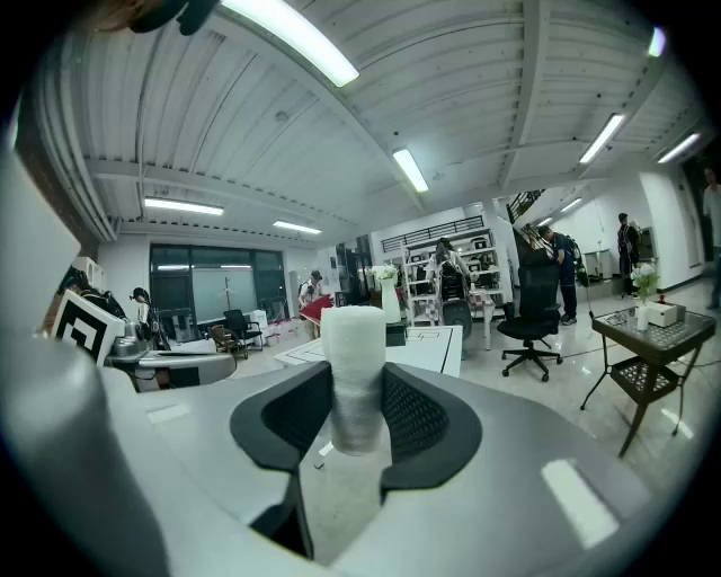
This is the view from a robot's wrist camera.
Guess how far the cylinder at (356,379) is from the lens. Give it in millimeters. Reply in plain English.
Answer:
Measured from the camera, the cylinder at (356,379) is 83 millimeters away.
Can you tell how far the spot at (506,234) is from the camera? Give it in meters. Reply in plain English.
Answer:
The spot at (506,234) is at a depth of 4.216 meters.
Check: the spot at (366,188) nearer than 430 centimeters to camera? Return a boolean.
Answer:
True
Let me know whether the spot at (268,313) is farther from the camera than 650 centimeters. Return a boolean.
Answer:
False
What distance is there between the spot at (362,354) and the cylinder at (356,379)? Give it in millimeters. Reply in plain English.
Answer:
The distance of the spot at (362,354) from the cylinder at (356,379) is about 15 millimeters.
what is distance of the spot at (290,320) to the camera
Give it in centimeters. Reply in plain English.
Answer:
From where the picture was taken, the spot at (290,320) is about 426.3 centimeters away.
